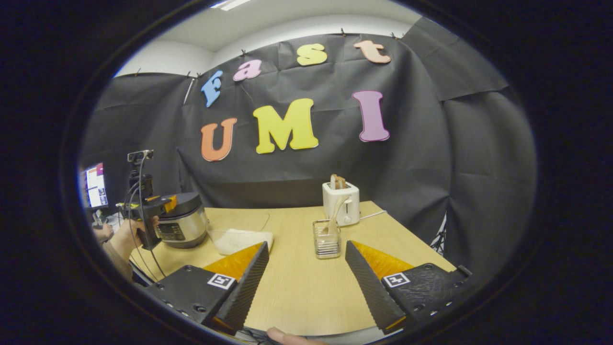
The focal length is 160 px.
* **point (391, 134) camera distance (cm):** 64.3
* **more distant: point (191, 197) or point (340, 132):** point (340, 132)
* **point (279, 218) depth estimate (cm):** 73.0
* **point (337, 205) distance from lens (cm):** 46.9
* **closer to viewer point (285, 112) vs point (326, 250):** point (326, 250)
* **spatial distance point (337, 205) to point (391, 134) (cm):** 50.8
